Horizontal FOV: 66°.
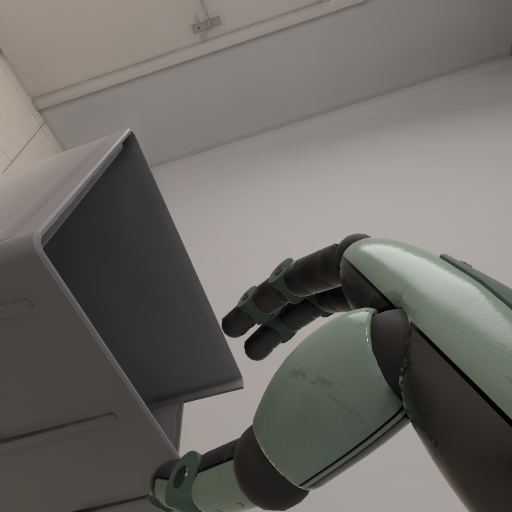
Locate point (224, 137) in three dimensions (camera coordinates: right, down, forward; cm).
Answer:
(-18.7, -70.4, 234.1)

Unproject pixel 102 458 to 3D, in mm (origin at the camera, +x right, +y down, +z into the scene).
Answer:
(-66, 87, 168)

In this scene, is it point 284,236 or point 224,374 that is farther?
point 284,236

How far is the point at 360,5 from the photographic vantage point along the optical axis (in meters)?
1.996

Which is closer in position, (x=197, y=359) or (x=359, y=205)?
(x=197, y=359)

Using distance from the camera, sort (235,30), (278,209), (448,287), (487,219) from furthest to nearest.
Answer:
(235,30) > (278,209) > (487,219) > (448,287)

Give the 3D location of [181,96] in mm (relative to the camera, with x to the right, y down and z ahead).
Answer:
(-410, -878, 2168)

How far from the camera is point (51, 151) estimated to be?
214.7cm

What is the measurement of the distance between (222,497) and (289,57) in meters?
2.314

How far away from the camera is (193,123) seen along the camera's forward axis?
7.440 ft

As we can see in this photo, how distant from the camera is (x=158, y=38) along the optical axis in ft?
6.507

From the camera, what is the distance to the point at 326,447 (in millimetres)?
76

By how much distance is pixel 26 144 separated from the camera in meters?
1.935

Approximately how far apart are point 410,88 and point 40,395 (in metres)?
2.534

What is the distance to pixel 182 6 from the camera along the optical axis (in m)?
1.911

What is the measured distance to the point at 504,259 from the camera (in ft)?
3.890

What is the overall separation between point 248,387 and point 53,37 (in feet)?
6.307

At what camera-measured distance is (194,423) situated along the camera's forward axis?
41.60 inches

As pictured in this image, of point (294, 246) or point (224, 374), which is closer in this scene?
point (224, 374)

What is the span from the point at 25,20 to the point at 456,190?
208.2cm

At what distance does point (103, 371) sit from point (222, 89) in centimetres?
224.7

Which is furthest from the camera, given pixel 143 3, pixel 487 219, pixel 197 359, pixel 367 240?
pixel 143 3

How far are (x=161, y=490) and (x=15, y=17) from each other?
239.0 cm
